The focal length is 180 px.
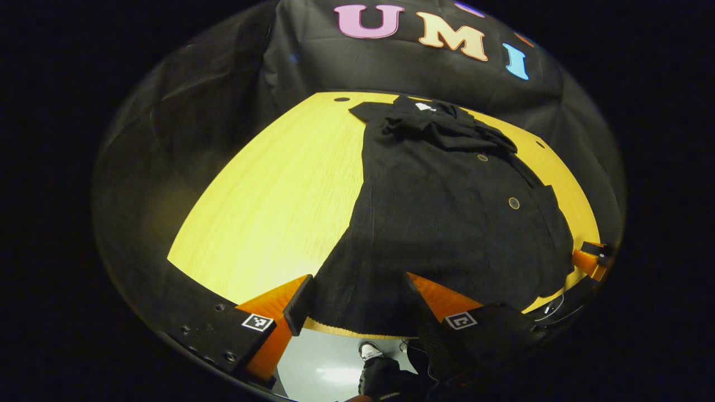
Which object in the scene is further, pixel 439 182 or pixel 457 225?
pixel 439 182

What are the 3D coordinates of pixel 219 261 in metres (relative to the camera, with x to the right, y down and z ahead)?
(-0.156, 0.075, 0.144)

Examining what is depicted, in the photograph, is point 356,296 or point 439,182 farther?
point 439,182

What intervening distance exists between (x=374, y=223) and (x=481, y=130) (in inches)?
12.49

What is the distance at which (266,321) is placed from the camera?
2.46 inches

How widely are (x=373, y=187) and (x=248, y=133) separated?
69.5 centimetres

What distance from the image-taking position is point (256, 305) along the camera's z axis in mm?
79

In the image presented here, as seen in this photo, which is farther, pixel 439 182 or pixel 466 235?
pixel 439 182

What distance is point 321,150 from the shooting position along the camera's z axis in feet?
0.884

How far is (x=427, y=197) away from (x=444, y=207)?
25 mm

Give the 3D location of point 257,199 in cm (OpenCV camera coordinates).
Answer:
(-12.8, -0.5, 20.3)

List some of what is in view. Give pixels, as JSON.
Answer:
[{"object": "shoe", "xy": [368, 351]}, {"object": "dark trouser leg", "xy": [385, 379]}]

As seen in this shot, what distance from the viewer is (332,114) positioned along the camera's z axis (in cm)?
38.1

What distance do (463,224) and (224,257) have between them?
27.3 centimetres

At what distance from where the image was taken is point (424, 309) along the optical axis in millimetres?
85

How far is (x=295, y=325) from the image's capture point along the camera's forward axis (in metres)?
0.078

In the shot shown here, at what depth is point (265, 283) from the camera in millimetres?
136

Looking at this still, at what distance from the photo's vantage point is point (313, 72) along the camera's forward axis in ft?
1.981
